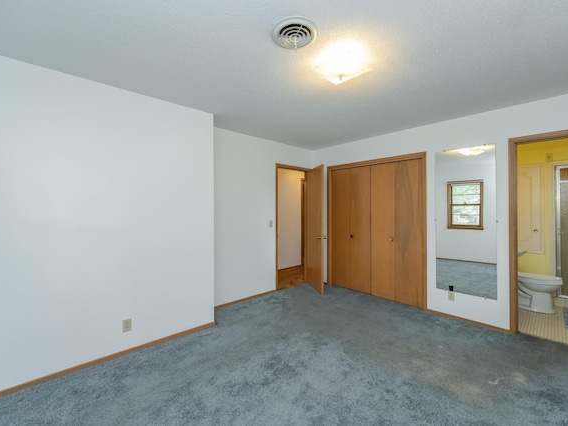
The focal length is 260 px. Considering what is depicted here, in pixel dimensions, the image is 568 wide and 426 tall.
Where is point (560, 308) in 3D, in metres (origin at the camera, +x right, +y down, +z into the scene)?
(3.76, 1.30, 3.43)

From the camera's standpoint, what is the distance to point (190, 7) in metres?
1.44

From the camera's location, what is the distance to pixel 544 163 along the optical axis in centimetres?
374

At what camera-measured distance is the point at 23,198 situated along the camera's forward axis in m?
2.03

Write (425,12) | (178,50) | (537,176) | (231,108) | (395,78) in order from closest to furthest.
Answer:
(425,12), (178,50), (395,78), (231,108), (537,176)

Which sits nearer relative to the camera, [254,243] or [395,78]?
[395,78]

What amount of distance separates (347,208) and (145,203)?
3.06 metres

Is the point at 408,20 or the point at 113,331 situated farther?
the point at 113,331

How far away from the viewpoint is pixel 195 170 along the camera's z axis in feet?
9.71

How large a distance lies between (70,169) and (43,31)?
999mm

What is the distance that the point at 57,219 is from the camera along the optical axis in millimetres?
2164

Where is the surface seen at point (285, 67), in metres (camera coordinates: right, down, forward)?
(0.01, -1.14, 2.01)

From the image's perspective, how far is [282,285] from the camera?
461cm

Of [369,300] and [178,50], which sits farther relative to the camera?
[369,300]

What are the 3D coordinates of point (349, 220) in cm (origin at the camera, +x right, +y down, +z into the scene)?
(112, 13, 439)

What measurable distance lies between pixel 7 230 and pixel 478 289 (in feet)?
14.9

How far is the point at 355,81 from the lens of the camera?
2241mm

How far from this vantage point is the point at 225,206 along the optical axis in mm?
3723

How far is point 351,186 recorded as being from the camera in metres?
4.33

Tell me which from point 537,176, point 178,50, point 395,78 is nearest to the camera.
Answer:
point 178,50

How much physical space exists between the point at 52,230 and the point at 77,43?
1.43 meters

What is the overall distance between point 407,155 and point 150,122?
10.6ft

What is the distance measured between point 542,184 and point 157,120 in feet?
17.4
